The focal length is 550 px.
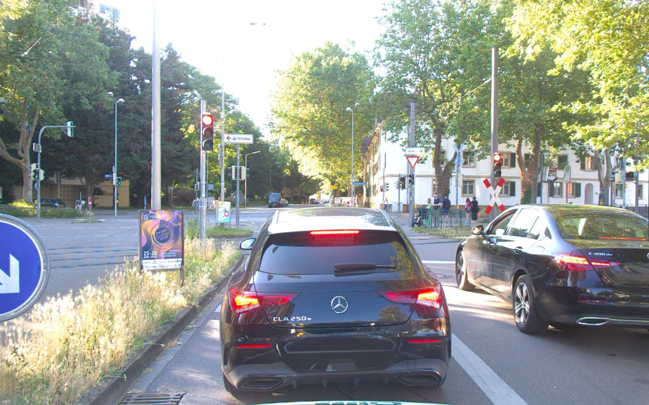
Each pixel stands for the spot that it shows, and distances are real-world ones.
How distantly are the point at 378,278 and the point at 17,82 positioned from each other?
126 feet

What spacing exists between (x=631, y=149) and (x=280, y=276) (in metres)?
14.1

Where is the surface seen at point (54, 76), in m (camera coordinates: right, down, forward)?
(-19.50, -8.34, 38.68)

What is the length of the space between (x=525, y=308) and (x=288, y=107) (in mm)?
60207

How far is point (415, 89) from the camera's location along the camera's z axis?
43.1 metres

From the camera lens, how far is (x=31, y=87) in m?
36.8

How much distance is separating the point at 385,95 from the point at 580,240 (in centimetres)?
3900

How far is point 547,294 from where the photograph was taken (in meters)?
5.58

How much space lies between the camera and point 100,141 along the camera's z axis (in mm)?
52674

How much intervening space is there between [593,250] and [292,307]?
11.2 ft

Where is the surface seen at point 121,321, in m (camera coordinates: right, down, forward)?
(-2.11, 1.19, 5.53)

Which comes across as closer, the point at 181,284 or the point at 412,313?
the point at 412,313

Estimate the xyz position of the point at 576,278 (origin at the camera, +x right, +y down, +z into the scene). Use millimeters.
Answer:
(2437, 744, 5392)

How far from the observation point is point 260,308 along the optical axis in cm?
361

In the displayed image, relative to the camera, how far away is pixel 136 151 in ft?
181

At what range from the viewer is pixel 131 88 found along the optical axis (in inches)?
2325

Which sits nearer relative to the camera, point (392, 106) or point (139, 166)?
point (392, 106)

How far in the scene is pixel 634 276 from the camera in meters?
5.32

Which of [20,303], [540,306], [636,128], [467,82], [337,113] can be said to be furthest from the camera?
[337,113]

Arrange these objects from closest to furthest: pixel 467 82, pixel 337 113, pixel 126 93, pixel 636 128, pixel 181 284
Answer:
pixel 181 284
pixel 636 128
pixel 467 82
pixel 126 93
pixel 337 113

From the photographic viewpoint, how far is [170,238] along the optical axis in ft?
27.2

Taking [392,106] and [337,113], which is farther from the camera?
[337,113]

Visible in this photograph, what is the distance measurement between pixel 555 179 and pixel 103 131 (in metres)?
47.8
